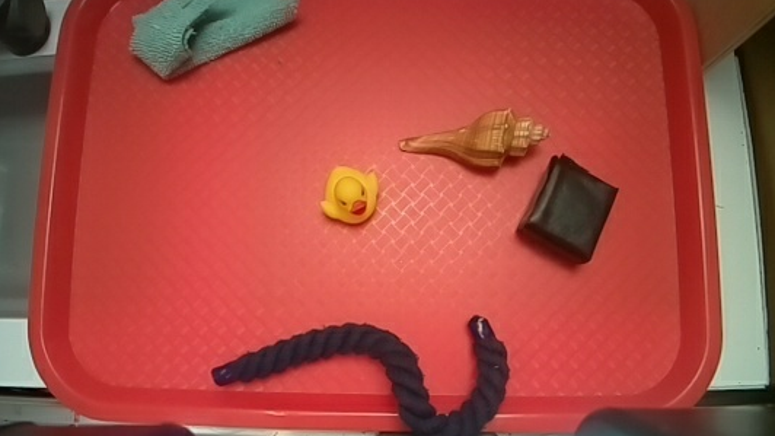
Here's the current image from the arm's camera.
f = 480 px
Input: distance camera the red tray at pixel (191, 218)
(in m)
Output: It's 0.297 m away.
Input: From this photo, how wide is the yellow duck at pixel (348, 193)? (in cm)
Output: 3.0 cm wide.
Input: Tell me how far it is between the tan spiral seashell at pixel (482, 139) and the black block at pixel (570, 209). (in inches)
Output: approx 2.5 in
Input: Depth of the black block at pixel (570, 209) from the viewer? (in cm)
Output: Somewhere near 27.0 cm.
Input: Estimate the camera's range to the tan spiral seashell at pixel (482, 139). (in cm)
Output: Depth: 27.4 cm.
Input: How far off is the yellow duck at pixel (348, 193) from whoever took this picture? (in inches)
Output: It's 10.8 in away.
